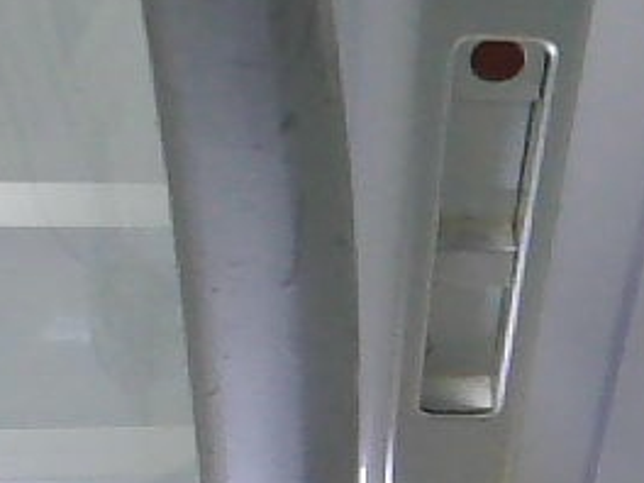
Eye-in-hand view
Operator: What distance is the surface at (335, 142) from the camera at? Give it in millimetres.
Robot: Approximately 145 millimetres.
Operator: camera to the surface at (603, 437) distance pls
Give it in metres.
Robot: 0.24 metres or so.
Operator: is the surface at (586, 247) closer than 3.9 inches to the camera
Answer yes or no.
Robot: No.
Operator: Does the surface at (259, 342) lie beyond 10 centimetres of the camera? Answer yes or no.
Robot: Yes.
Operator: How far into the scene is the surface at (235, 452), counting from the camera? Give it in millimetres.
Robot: The surface at (235, 452) sits about 169 millimetres away.
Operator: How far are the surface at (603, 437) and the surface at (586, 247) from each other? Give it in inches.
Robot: It's about 2 inches.
